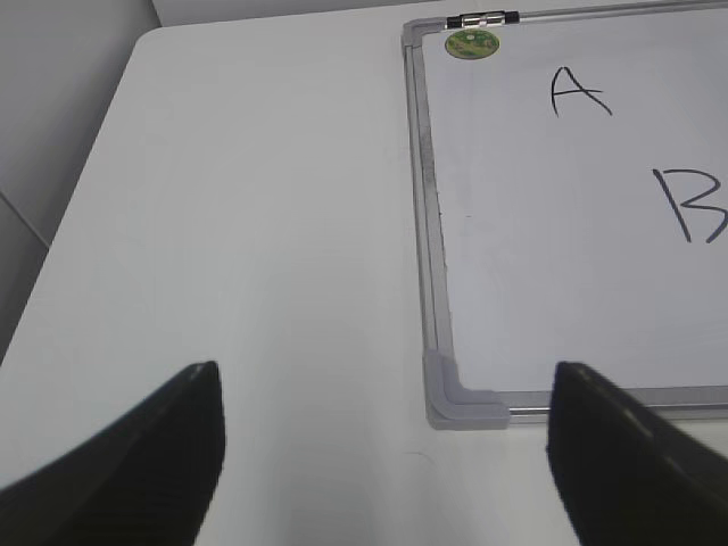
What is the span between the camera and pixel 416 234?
447mm

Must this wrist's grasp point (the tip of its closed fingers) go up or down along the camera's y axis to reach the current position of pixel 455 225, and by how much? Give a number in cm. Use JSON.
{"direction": "up", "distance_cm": 5.8}

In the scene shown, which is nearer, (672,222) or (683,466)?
(683,466)

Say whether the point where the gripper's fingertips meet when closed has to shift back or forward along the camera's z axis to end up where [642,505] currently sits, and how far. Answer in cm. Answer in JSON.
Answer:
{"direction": "back", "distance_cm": 3.6}

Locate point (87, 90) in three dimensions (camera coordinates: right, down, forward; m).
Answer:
(-0.299, -0.177, 0.610)

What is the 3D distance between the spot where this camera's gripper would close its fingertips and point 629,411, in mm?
49

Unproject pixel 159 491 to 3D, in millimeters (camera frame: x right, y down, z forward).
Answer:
(-34, 39, 93)

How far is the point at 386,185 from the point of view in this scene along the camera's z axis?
48.4 cm

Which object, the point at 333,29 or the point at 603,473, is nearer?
the point at 603,473

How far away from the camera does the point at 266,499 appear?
33.4 centimetres

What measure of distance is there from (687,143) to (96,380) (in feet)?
1.65

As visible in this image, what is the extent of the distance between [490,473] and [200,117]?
0.43 m

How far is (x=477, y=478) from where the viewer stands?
1.090 feet

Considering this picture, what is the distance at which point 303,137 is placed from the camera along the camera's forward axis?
53.4 cm

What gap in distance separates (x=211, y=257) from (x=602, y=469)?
1.289 ft

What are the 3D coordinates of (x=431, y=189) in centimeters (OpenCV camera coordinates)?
(5.7, -5.5, 47.3)

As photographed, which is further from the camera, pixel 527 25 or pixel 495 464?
pixel 527 25

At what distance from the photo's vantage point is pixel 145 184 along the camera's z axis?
1.676 ft

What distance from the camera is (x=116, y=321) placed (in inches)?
16.60

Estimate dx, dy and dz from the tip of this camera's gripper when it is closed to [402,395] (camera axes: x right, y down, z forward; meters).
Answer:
(0.022, 0.057, 0.247)

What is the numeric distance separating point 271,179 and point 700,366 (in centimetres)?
35.8

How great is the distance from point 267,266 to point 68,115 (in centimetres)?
30.8

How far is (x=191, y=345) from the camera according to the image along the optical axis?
40.3 cm

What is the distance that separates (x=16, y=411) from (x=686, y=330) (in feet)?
1.49

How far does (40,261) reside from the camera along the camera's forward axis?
1.788ft

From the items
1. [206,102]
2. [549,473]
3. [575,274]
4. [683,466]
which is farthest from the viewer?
[206,102]

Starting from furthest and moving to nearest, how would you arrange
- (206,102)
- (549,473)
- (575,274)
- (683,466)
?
(206,102) > (575,274) > (549,473) > (683,466)
